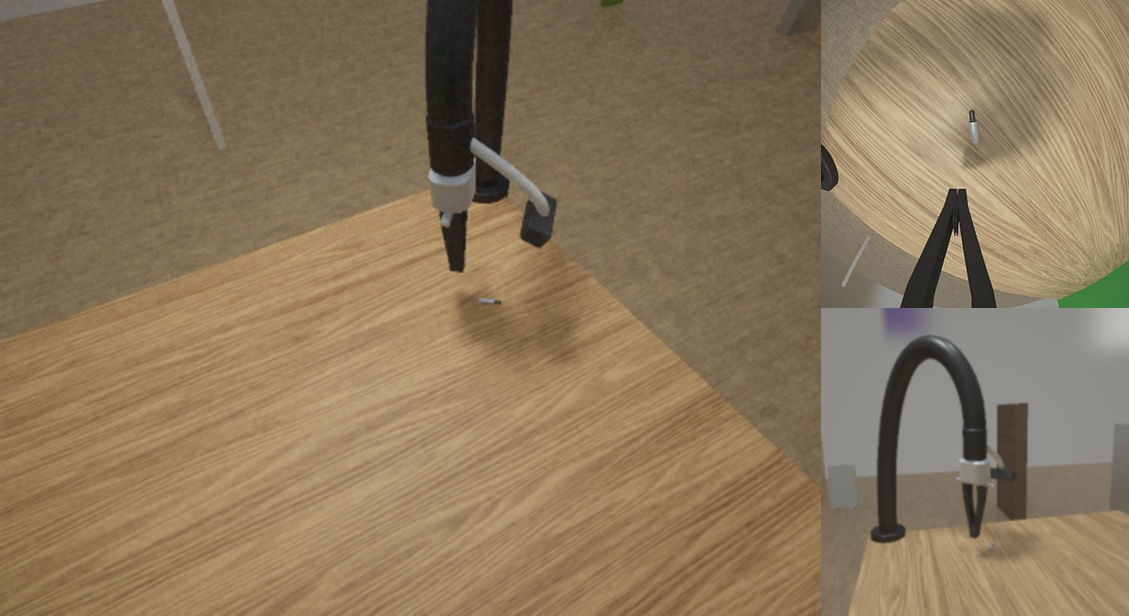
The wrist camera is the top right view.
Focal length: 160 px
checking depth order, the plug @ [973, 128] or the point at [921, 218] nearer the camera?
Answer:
plug @ [973, 128]
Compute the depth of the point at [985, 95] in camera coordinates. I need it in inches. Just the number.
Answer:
5.9
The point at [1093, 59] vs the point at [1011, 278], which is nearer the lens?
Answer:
point at [1093, 59]
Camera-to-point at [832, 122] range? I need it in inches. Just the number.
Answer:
6.3
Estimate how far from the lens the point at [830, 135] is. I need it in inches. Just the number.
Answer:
6.6
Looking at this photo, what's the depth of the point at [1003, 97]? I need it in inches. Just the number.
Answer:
5.9
